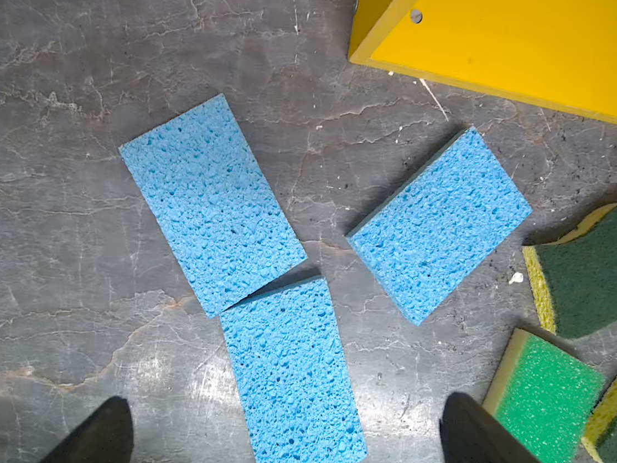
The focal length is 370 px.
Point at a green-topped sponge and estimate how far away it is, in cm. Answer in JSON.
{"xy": [612, 262], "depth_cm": 27.6}
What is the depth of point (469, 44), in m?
0.277
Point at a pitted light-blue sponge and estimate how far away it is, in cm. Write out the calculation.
Location: (280, 329)
Endpoints: (241, 400), (348, 373)
Size in the image = sqrt((348 - 241)**2 + (400 - 373)**2) = 110 px
Real size ~ 7.4 cm
Distance = focal length * real size / size in the image = 370 * 7.4 / 110 = 24.9 cm
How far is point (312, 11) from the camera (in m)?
0.272
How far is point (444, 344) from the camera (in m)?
0.281
